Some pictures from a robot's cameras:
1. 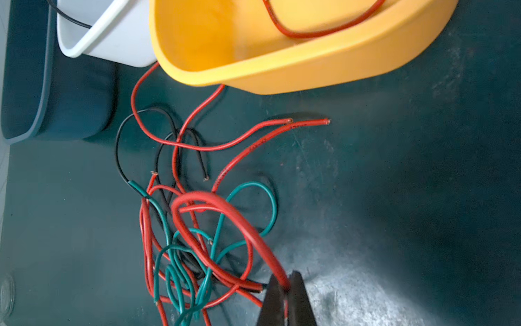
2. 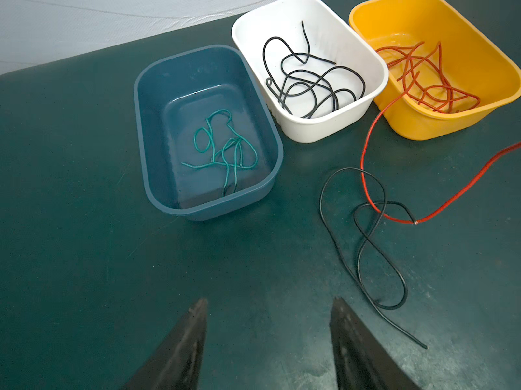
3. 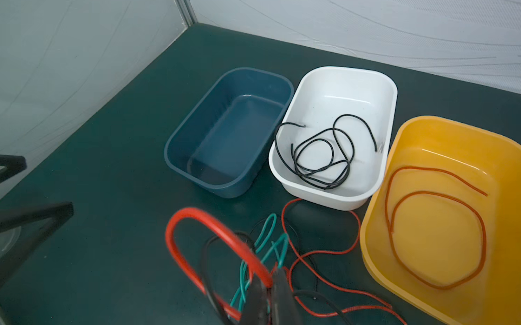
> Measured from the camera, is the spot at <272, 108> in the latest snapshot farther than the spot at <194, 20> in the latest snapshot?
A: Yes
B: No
B
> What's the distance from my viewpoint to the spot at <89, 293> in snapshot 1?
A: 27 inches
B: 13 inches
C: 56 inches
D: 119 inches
B
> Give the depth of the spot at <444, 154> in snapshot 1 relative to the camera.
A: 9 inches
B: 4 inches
B
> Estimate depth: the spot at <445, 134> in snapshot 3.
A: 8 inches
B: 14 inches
B
